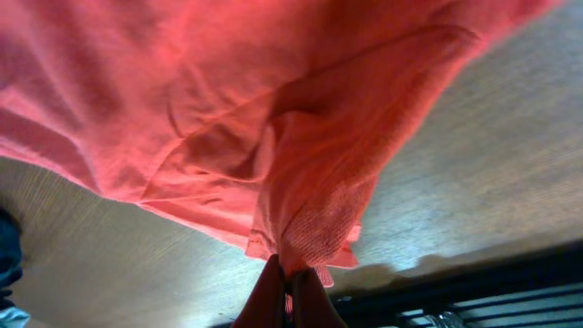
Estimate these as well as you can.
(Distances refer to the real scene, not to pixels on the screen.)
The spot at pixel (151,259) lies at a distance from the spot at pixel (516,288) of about 29.5 cm.
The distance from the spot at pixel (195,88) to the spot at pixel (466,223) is 16.7 cm.
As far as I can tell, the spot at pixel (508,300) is 19.0 cm from the camera.
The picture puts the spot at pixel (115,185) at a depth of 17.2 cm.
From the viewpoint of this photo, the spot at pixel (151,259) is 28.3 cm away.
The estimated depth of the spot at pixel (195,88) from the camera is 13.5 cm.
